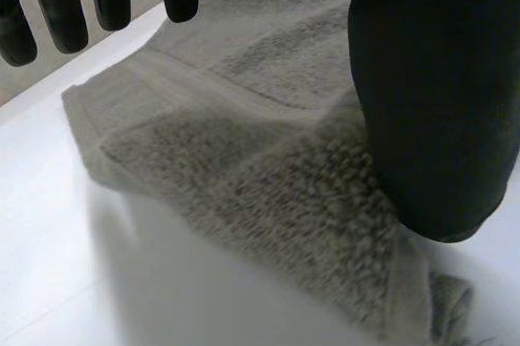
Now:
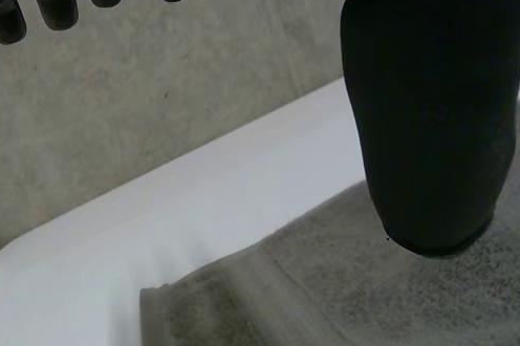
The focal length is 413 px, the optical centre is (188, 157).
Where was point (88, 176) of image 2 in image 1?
[44, 48]
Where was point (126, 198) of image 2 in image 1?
[85, 61]
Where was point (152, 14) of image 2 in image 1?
out of view
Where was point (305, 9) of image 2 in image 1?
out of view
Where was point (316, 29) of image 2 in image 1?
out of view
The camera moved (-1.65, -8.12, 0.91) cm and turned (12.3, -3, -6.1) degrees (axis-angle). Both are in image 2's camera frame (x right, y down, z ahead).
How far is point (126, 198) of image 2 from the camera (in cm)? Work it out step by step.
In image 1: (85, 61)
Lens distortion: small
Without the rotation = (85, 61) rotated by (-12.3, 3, 6.1) degrees = (116, 143)
Disparity in y = 143 − 198 = -55 px
Pixels from centre = 143 − 157 = -14 px
Depth = (focal length × move down − pixels from centre × move ahead) ÷ disparity = (413 × (-8.12) − (-14) × 0.91) ÷ (-55) = (-3353.56 − (-12.74)) ÷ (-55) = -3340.82 ÷ (-55) = 60.7 cm
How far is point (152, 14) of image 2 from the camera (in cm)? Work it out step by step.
In image 1: out of view, so can't triangulate
Depth ≈ 62.2 cm
